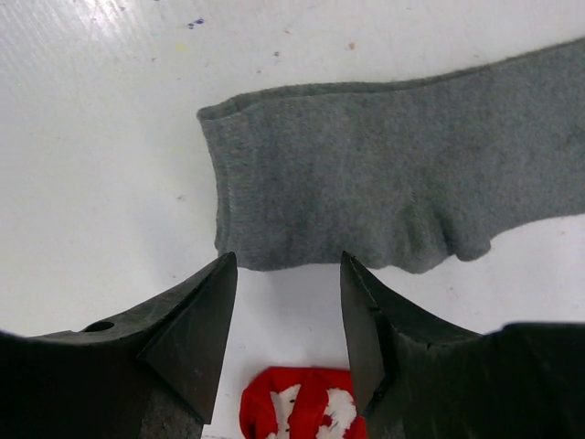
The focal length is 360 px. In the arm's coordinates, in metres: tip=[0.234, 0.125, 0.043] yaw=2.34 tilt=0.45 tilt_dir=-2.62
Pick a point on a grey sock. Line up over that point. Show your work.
Grey sock: at (384, 201)
Going straight down, the gripper lands at: (282, 229)
Error right in the image ≈ 0.051 m
Error up in the image ≈ 0.010 m
Image right, in the arm's axes = (cos(yaw), sin(yaw)) = (cos(2.34), sin(2.34)) = (-0.696, 0.718)
Image up, in the arm's axes = (-sin(yaw), cos(yaw)) = (-0.718, -0.696)
Move = error right × image right + error up × image up = 0.051 × (-0.696, 0.718) + 0.010 × (-0.718, -0.696) = (-0.043, 0.030) m
New position = tip + move = (0.234, 0.125) + (-0.043, 0.030) = (0.191, 0.155) m
Length of the move = √((-0.043)² + 0.030²) = 0.052 m
Lined up before the move (within 0.02 m)? 0.052 ≥ 0.02, so no
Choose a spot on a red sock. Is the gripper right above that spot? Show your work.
Red sock: at (301, 412)
Going straight down, the gripper lands at: (282, 229)
Error right in the image ≈ 0.008 m
Error up in the image ≈ -0.127 m
Image right, in the arm's axes = (cos(yaw), sin(yaw)) = (cos(2.34), sin(2.34)) = (-0.696, 0.718)
Image up, in the arm's axes = (-sin(yaw), cos(yaw)) = (-0.718, -0.696)
Move = error right × image right + error up × image up = 0.008 × (-0.696, 0.718) + (-0.127) × (-0.718, -0.696) = (0.086, 0.094) m
New position = tip + move = (0.234, 0.125) + (0.086, 0.094) = (0.320, 0.219) m
Length of the move = √(0.086² + 0.094²) = 0.127 m
Lined up (within 0.02 m)? 0.127 ≥ 0.02, so no
